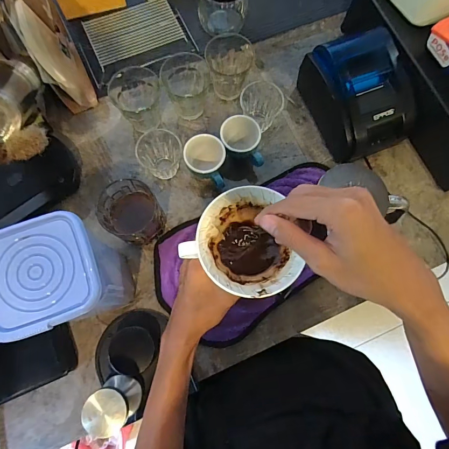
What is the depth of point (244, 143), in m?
0.494
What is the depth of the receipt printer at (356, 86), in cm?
52.4
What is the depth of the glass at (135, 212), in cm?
48.4
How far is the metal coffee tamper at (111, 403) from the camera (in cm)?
41.2
